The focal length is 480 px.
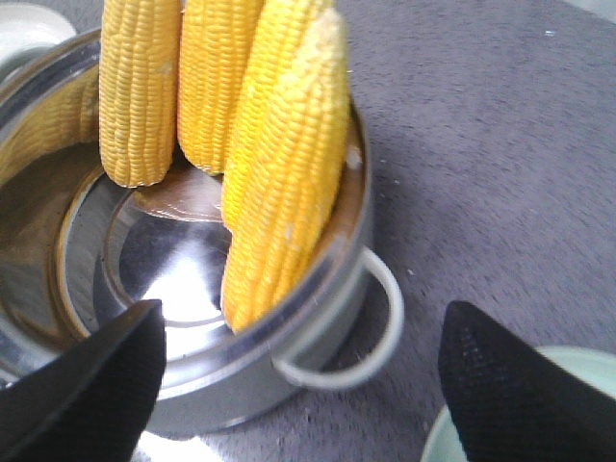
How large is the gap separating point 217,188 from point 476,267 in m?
0.202

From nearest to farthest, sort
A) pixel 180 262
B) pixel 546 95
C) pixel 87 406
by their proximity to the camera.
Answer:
pixel 87 406 → pixel 180 262 → pixel 546 95

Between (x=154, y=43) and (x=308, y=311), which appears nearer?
(x=308, y=311)

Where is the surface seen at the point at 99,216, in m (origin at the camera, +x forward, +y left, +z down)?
(0.342, 0.149, 0.000)

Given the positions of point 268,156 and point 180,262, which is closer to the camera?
point 268,156

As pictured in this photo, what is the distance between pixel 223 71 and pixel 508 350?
0.222m

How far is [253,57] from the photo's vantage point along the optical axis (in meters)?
0.251

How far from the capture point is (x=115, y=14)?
257 mm

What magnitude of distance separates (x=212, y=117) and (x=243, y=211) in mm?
74

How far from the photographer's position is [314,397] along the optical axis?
0.323 meters

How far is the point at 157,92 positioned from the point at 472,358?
246 mm

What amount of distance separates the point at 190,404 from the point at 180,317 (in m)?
0.106

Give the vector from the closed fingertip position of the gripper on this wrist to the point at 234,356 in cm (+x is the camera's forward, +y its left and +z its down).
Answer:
(8.8, 3.3, 3.1)

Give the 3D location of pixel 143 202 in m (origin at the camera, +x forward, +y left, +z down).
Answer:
(0.355, 0.122, -0.010)

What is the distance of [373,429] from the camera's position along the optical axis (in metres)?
0.312

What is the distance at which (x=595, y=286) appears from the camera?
345 millimetres

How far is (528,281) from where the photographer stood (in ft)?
1.150

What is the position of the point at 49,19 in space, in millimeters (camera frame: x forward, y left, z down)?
(482, 260, -196)

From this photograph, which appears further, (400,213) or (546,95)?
(546,95)

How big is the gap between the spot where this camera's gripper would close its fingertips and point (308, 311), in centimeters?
9.5

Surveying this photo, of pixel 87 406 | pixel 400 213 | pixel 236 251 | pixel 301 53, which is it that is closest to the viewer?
pixel 87 406

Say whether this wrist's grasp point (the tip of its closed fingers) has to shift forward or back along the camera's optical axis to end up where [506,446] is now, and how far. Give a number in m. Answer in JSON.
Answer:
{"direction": "back", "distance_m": 0.033}

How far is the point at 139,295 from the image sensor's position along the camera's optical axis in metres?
0.329

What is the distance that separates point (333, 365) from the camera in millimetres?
330

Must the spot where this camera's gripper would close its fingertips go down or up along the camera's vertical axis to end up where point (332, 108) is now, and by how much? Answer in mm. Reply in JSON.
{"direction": "up", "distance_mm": 78}

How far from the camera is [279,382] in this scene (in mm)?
251

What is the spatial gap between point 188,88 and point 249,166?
0.061 m
